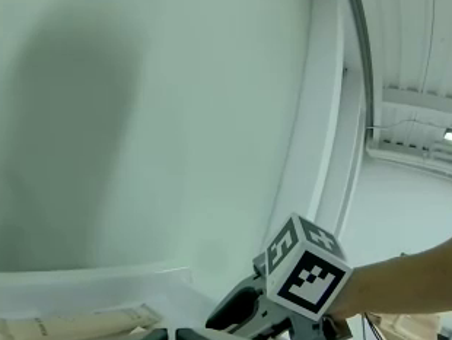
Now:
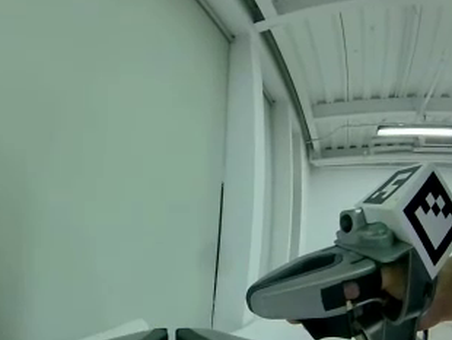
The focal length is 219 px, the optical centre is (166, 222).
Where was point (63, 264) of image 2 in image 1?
[88, 165]
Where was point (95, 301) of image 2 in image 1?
[121, 228]
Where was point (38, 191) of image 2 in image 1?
[74, 56]
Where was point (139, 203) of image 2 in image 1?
[198, 118]
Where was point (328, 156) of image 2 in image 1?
[386, 149]
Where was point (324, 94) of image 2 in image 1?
[398, 77]
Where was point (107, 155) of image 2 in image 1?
[171, 43]
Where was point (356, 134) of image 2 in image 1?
[420, 133]
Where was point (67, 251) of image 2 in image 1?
[97, 148]
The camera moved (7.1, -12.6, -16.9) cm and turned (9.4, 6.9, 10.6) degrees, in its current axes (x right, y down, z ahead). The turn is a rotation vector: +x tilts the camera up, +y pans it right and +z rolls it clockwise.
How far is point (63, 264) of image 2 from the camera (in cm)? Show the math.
In image 1: (88, 165)
Lens distortion: too large to triangulate
Depth ≈ 56.0 cm
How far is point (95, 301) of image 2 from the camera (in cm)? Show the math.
In image 1: (121, 228)
Lens distortion: too large to triangulate
Depth ≈ 64.0 cm
